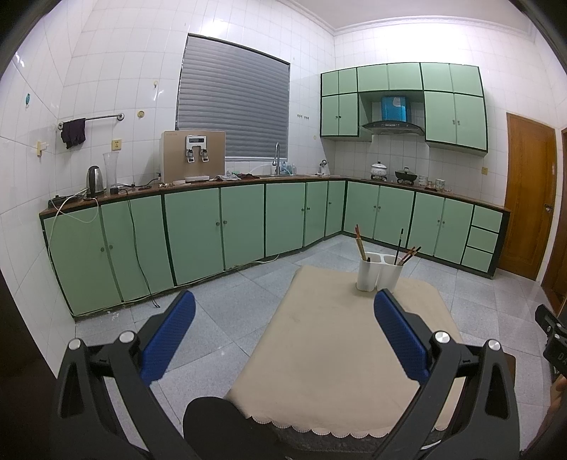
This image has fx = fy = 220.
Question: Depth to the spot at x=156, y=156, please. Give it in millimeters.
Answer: 1582 millimeters, roughly.

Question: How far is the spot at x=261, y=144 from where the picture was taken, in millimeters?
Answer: 2357 millimeters.

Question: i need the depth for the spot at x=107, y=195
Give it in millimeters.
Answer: 1079 millimeters or so.

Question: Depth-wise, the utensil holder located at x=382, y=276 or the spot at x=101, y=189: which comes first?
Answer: The utensil holder located at x=382, y=276 is closest.

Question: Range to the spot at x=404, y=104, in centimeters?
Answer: Approximately 212.2 centimeters.

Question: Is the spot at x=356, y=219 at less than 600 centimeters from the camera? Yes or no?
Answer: Yes.

